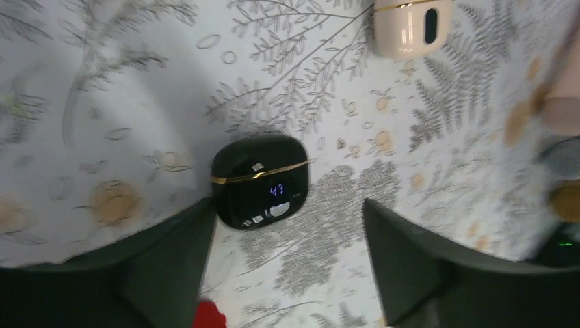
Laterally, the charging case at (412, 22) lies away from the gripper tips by 3in right.
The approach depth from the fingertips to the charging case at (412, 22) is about 3in.
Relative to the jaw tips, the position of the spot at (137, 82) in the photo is higher.
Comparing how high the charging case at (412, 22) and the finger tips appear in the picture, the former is higher.
